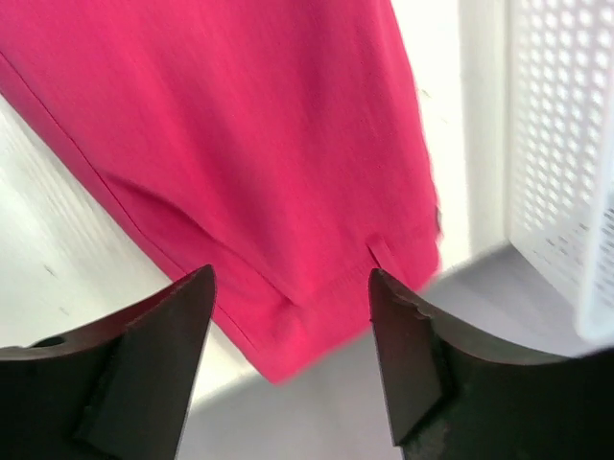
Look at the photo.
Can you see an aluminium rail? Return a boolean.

false

Could you work out the distance between the spot at pixel 473,193 and the basket @ 556,144? [inches]

3.4

Answer this for the image: the spot at pixel 33,127 closer to the camera than the spot at pixel 327,396? Return a boolean.

true

depth of the spot at pixel 261,445
[inches]

11.6

